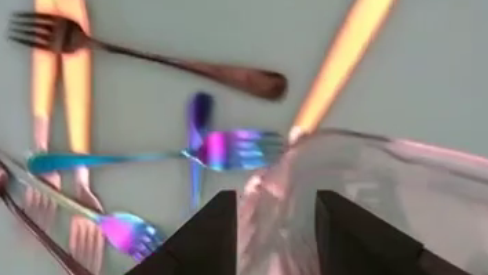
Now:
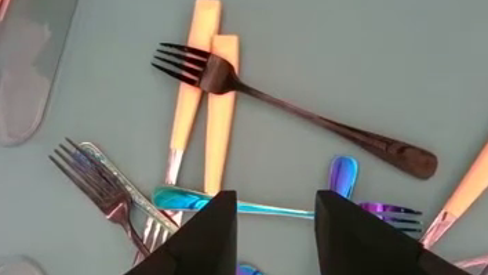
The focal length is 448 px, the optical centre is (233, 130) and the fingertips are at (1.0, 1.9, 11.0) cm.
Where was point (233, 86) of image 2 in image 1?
[86, 43]
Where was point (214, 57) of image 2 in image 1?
[60, 19]
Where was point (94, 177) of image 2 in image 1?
out of view
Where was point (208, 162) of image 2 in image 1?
[72, 121]
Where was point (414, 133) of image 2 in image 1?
[260, 56]
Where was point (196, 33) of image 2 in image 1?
out of view
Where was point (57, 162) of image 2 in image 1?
out of view
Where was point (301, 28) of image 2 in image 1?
out of view
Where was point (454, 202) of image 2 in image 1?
[304, 117]
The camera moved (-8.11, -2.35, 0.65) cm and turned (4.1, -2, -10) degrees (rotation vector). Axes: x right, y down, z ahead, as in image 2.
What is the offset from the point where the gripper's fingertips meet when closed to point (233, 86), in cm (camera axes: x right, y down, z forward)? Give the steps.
Same point in image 1: (86, 43)
Lens distortion: small
Without the rotation = (86, 43) rotated by (-4.1, 2, 10) degrees = (119, 54)
Disparity in x = 119 - 233 = -114 px
Pixels from centre = 119 - 233 = -114 px
Depth = (focal length * move right - pixels from centre * move ahead) / disparity = (448 * (-8.11) - (-114) * 0.65) / (-114) = (-3633.28 - (-74.1)) / (-114) = -3559.18 / (-114) = 31.2 cm
Right of the camera = (x - centre x) * depth / focal length = (233 - 233) * 31.2 / 448 = 0.0 cm
Down from the camera = (y - centre y) * depth / focal length = (86 - 130) * 31.2 / 448 = -3.1 cm
From the fingertips = (right, down, depth) - fingertips = (0.0, -3.1, 31.2) - (1.0, 1.9, 11.0) = (-1.0, -5.0, 20.2) cm
Between the fingers? no
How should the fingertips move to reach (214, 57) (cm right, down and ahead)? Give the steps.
Same point in image 1: (60, 19)
Lens distortion: small
Without the rotation = (60, 19) rotated by (-4.1, 2, 10) degrees = (99, 27)
Disparity in x = 99 - 214 = -115 px
Pixels from centre = 99 - 233 = -134 px
Depth = (focal length * move right - pixels from centre * move ahead) / disparity = (448 * (-8.11) - (-134) * 0.65) / (-115) = (-3633.28 - (-87.1)) / (-115) = -3546.18 / (-115) = 30.8 cm
Right of the camera = (x - centre x) * depth / focal length = (214 - 233) * 30.8 / 448 = -1.3 cm
Down from the camera = (y - centre y) * depth / focal length = (57 - 130) * 30.8 / 448 = -5.0 cm
From the fingertips = (right, down, depth) - fingertips = (-1.3, -5.0, 30.8) - (1.0, 1.9, 11.0) = (-2.3, -6.9, 19.8) cm
Between the fingers? no
